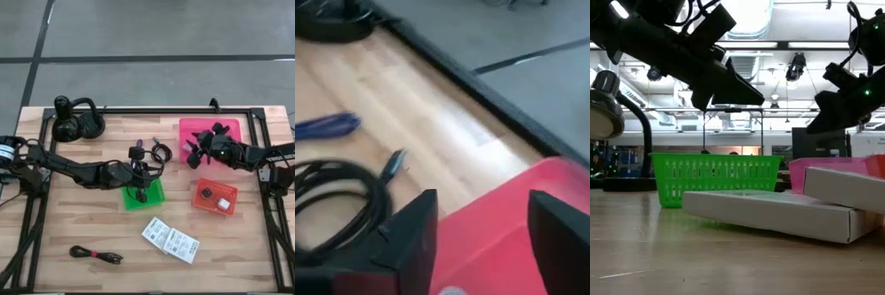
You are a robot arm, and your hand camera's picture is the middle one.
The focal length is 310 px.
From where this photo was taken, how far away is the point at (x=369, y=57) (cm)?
About 41.4 centimeters
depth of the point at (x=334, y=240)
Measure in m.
About 0.210 meters
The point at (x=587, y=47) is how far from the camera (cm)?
About 266.4 centimeters
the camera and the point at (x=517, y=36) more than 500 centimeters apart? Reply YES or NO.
NO
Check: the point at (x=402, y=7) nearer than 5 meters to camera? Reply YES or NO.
YES
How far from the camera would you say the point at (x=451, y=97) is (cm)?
About 37.3 centimeters
